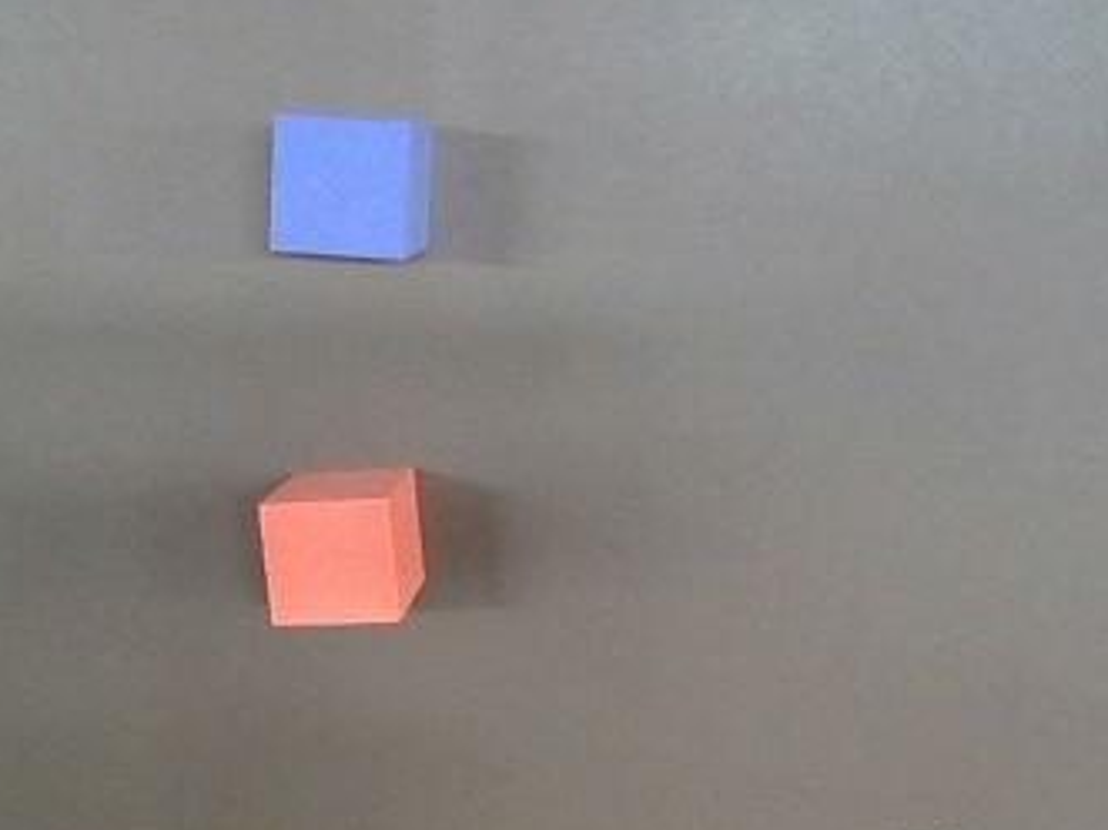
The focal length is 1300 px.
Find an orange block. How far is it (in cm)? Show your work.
Location: (336, 530)
Endpoints: (262, 555), (419, 542)
Size in pixels = sqrt((419 - 262)^2 + (555 - 542)^2) = 158 px
Actual size ≈ 7.4 cm
Distance = focal length * actual size / size in pixels = 1300 * 7.4 / 158 = 60.9 cm
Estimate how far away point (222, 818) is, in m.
0.704
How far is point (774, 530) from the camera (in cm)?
65.0
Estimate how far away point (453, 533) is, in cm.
66.3
